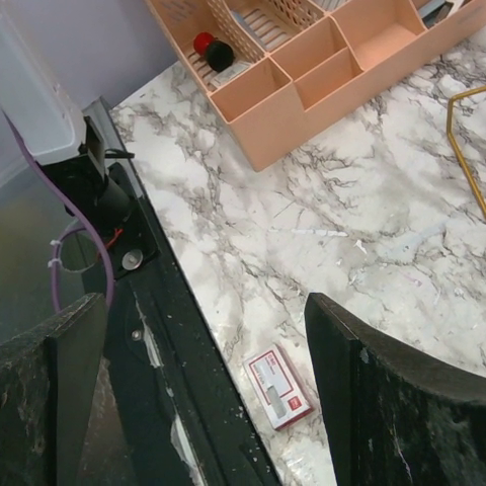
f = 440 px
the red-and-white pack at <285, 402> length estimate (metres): 0.066
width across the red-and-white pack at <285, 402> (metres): 0.036
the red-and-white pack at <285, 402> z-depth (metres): 0.380
